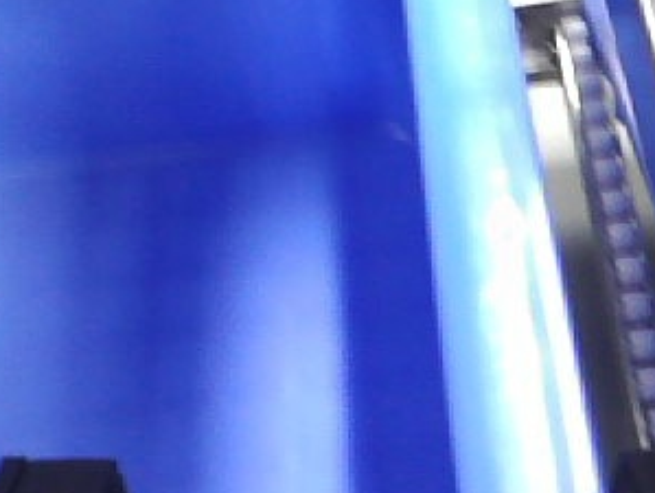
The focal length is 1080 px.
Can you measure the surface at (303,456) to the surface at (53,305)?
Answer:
93 mm
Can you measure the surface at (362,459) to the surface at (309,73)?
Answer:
118 mm
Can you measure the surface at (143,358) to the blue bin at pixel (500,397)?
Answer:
200 mm
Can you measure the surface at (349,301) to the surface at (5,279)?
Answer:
108 mm
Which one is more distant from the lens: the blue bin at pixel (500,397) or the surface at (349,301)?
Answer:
the surface at (349,301)
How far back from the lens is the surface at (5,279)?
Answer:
344 mm
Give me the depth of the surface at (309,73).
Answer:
334 mm
